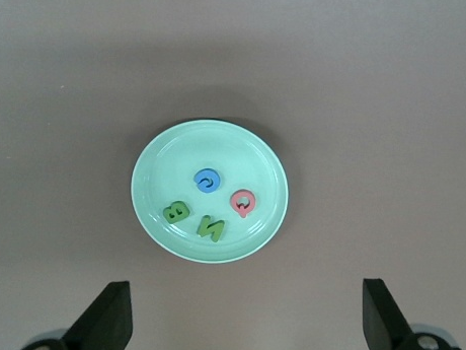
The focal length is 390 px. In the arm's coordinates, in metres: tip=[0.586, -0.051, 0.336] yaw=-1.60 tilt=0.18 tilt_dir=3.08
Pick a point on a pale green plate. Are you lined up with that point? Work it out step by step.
Pale green plate: at (213, 138)
Going straight down, the gripper lands at: (262, 111)
Offset right in the picture: about -0.063 m
Offset up in the picture: about -0.033 m
Picture right, in the arm's axes = (cos(yaw), sin(yaw)) = (cos(-1.60), sin(-1.60)) = (-0.029, -1.000)
Picture up, in the arm's axes = (-sin(yaw), cos(yaw)) = (1.000, -0.029)
Move = offset right * picture right + offset up * picture up = -0.063 * (-0.029, -1.000) + (-0.033) * (1.000, -0.029) = (-0.031, 0.064) m
Target = tip + move = (0.586, -0.051) + (-0.031, 0.064) = (0.555, 0.013) m
Distance to move = sqrt((-0.031)^2 + 0.064^2) = 0.071 m
Lined up (within 0.02 m)? 0.071 >= 0.02, so no
